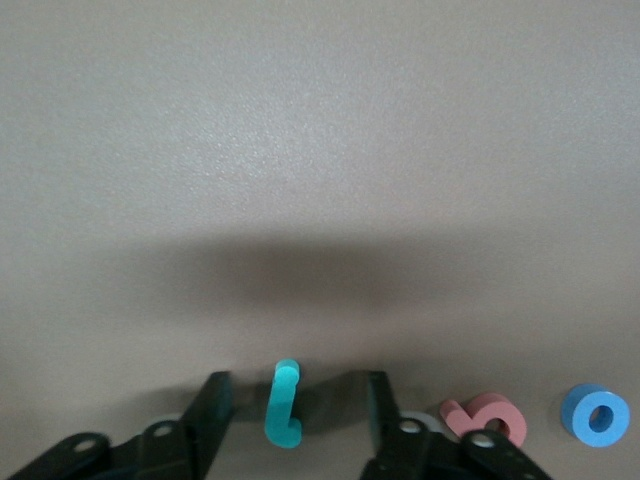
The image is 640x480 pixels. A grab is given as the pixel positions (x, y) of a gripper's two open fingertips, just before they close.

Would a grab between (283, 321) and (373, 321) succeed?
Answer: No

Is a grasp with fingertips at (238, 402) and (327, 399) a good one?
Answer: Yes

